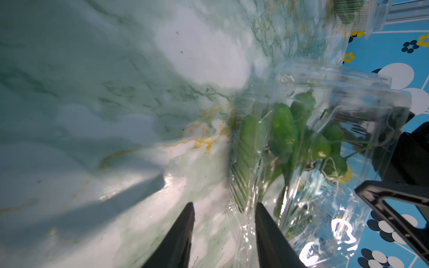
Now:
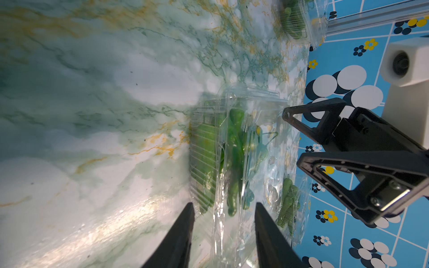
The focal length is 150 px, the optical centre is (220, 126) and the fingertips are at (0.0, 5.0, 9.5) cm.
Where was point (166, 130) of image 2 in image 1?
[207, 119]
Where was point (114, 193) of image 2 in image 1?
[143, 194]
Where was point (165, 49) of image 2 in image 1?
[219, 8]
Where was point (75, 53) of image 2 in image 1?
out of view
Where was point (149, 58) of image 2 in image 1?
[200, 17]
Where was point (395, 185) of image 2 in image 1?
out of view
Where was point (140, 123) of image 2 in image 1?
[181, 106]
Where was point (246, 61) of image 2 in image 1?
[295, 43]
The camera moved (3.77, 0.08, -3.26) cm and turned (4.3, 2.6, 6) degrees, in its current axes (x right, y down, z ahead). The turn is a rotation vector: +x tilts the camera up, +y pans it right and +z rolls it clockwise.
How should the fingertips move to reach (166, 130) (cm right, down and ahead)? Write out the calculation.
Match in image 1: (207, 119)
Lens distortion: small
With the camera's turn undone = (207, 119) rotated by (-4.3, -2.6, -6) degrees = (200, 132)
Disparity in x = 200 - 166 = 34 px
Pixels from centre = 200 - 220 = -20 px
Depth = (focal length · move right - pixels from centre · move ahead) / disparity = (150 · 3.77 - (-20) · (-3.26)) / 34 = (565.5 - 65.2) / 34 = 500.3 / 34 = 14.7 cm
Right of the camera = (x - centre x) · depth / focal length = (166 - 220) · 14.7 / 150 = -5.3 cm
Down from the camera = (y - centre y) · depth / focal length = (130 - 126) · 14.7 / 150 = 0.4 cm
From the fingertips = (right, down, depth) - fingertips = (-5.3, 0.4, 14.7) - (0.0, 5.0, 9.5) = (-5.3, -4.6, 5.2) cm
Between the fingers? no
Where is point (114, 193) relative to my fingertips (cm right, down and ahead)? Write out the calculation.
Match in image 1: (143, 194)
Lens distortion: small
With the camera's turn undone = (143, 194) rotated by (-4.3, -2.6, -6) degrees = (140, 219)
Disparity in x = 140 - 114 = 26 px
Pixels from centre = 140 - 220 = -80 px
Depth = (focal length · move right - pixels from centre · move ahead) / disparity = (150 · 3.77 - (-80) · (-3.26)) / 26 = (565.5 - 260.8) / 26 = 304.7 / 26 = 11.7 cm
Right of the camera ≈ -8.3 cm
Down from the camera ≈ 4.9 cm
From the fingertips = (right, down, depth) - fingertips = (-8.3, 4.9, 11.7) - (0.0, 5.0, 9.5) = (-8.3, -0.1, 2.2) cm
Between the fingers? no
